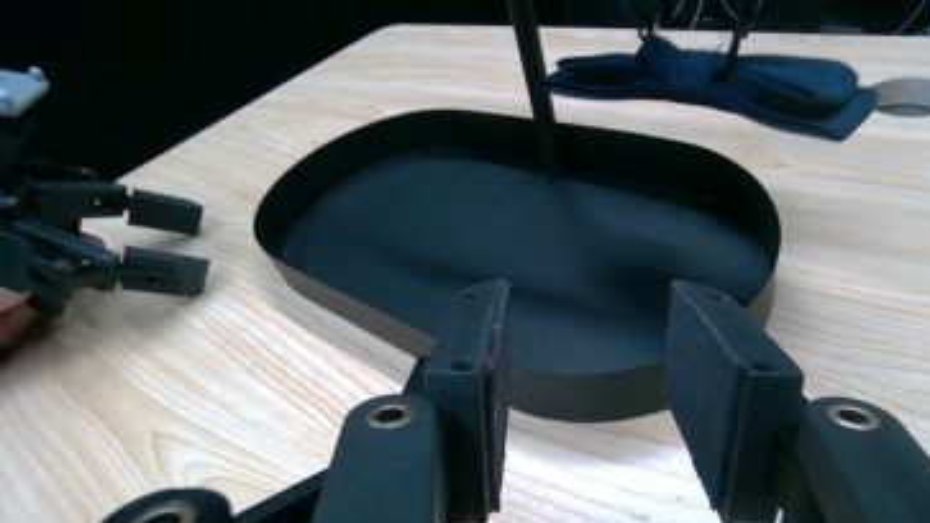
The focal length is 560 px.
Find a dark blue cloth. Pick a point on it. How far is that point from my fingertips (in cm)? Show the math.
Where the fingertips would meet: pixel (586, 339), depth ≈ 11.2 cm
Dark blue cloth: pixel (800, 96), depth ≈ 17.2 cm
Forward = object depth − fingertip depth = 17.2 − 11.2 = 6.0 cm
Right of the fingertips ≈ 7.1 cm
Down from the fingertips ≈ -7.2 cm
Straight-line distance = √(forward² + right² + down²) = √(6.0² + 7.1² + (-7.2)²) = 11.8 cm
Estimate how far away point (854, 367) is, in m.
0.202
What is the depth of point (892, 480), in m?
0.058
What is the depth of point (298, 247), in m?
0.337
